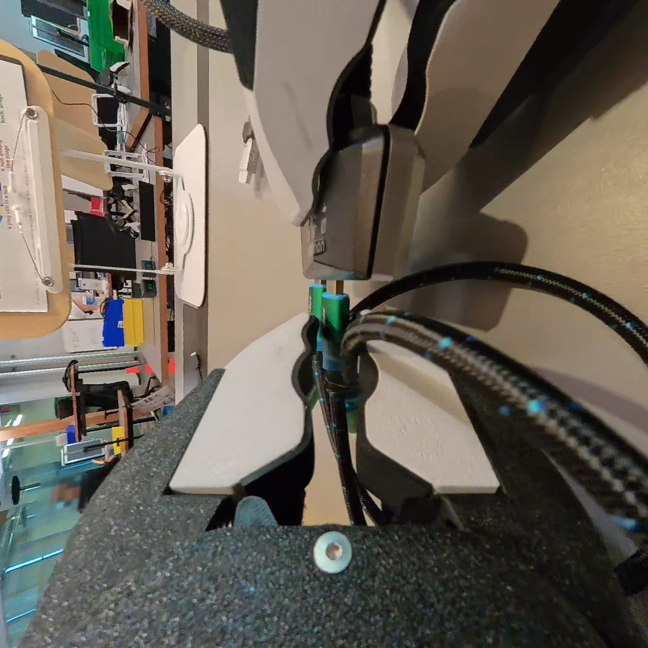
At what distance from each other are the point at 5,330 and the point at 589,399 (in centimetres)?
58.8

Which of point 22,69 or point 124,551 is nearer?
point 124,551

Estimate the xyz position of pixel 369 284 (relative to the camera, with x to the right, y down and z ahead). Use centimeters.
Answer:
(2.7, -2.2, 18.2)

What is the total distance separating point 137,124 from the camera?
60.76 inches

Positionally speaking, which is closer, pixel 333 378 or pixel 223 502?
pixel 223 502

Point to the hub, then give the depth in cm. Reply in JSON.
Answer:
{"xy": [358, 208], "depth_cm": 8.7}

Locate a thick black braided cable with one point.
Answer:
(568, 402)

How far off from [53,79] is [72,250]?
401.4cm

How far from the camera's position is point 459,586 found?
0.04 m

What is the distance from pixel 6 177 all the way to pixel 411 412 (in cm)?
54.3

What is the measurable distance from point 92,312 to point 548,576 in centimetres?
428.7

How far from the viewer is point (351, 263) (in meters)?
0.09

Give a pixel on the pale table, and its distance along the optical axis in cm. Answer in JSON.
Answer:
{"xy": [608, 208], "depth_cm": 9.5}

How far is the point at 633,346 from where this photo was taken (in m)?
0.09

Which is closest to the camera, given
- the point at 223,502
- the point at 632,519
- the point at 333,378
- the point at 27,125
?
the point at 632,519

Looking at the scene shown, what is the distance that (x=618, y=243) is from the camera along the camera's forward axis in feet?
0.31

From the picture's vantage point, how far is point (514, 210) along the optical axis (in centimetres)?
11.7

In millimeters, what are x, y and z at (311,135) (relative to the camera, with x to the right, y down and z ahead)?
(-3, -57, 98)

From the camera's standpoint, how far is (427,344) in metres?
0.06

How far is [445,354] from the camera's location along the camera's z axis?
59 millimetres
